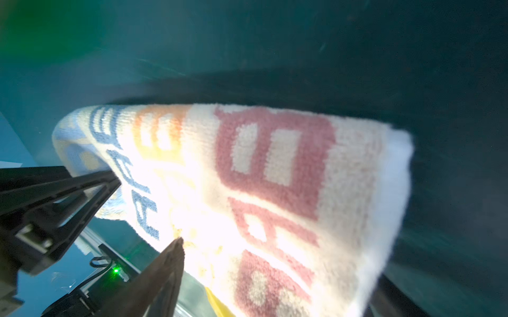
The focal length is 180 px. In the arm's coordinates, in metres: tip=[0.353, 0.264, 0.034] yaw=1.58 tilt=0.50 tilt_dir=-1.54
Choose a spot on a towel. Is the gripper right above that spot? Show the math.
Towel: at (279, 189)
Spot straight below the gripper: (254, 246)
Error right in the image ≈ 0.011 m
Error up in the image ≈ 0.041 m
Image right, in the arm's axes = (cos(yaw), sin(yaw)) = (cos(1.58), sin(1.58)) = (-0.009, 1.000)
Image up, in the arm's axes = (-sin(yaw), cos(yaw)) = (-1.000, -0.009)
Move = error right × image right + error up × image up = 0.011 × (-0.009, 1.000) + 0.041 × (-1.000, -0.009) = (-0.041, 0.011) m
Goal = tip + move = (0.353, 0.264) + (-0.041, 0.011) = (0.312, 0.275) m
Distance to move = √((-0.041)² + 0.011²) = 0.042 m
Lined up (within 0.02 m)? 0.042 ≥ 0.02, so no
